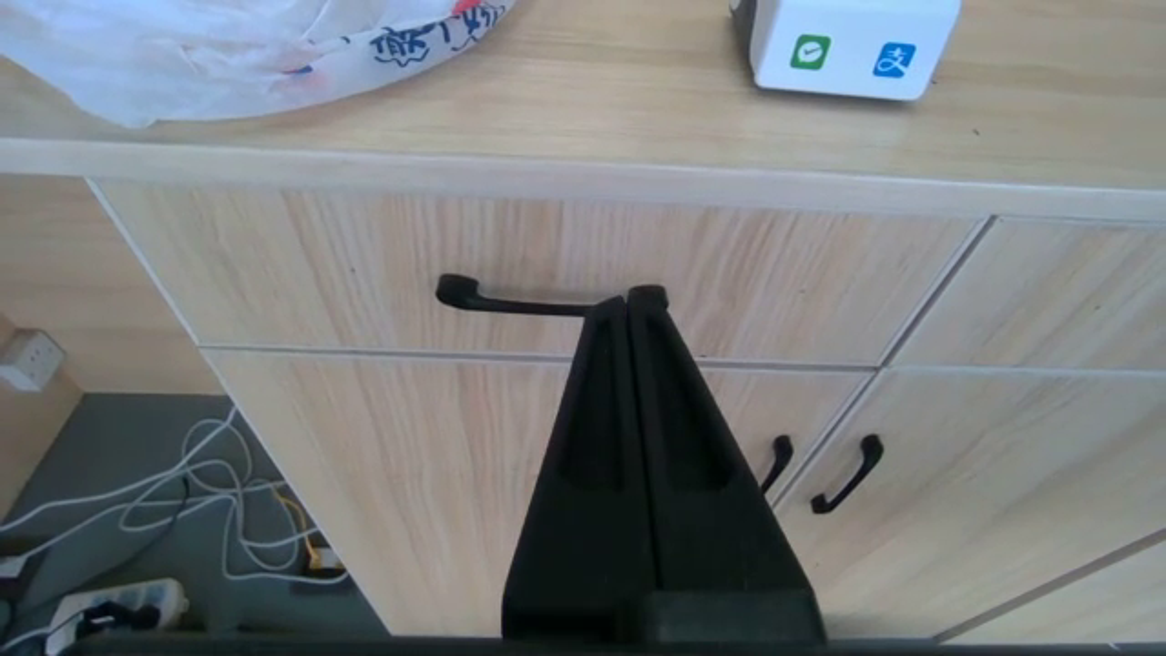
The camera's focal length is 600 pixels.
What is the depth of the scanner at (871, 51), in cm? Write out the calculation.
Actual size ~ 9.9 cm
Endpoints: (744, 51), (942, 51)
Size in pixels = 942 - 744 = 198 px
Depth = focal length * actual size / size in pixels = 600 * 9.9 / 198 = 30.0 cm
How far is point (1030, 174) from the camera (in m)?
0.29
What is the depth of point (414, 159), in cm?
26.6
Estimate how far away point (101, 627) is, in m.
0.95
